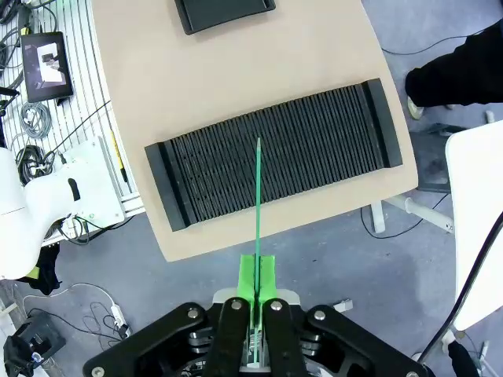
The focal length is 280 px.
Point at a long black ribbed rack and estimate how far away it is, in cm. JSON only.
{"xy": [331, 137], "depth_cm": 52.6}
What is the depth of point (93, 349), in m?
1.78
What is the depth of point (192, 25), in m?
0.51
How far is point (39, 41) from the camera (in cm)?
57.4
